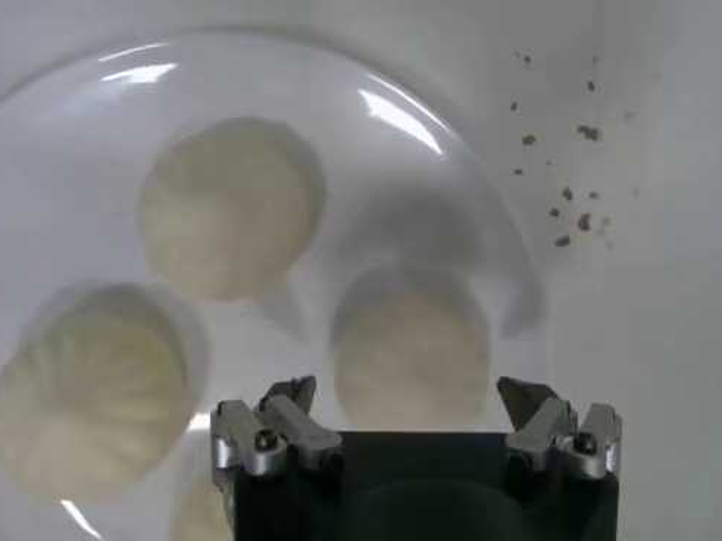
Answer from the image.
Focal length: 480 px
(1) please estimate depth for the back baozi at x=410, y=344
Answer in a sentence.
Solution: As far as I can tell, the back baozi at x=410, y=344 is 26.3 centimeters from the camera.
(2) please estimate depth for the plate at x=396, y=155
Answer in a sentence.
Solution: As far as I can tell, the plate at x=396, y=155 is 25.3 centimeters from the camera.
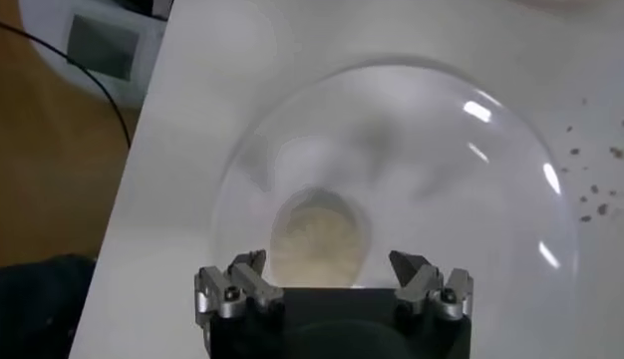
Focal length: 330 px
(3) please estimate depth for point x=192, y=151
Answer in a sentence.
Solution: As far as I can tell, point x=192, y=151 is 30.2 centimeters from the camera.
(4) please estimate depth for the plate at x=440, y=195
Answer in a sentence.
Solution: As far as I can tell, the plate at x=440, y=195 is 30.1 centimeters from the camera.
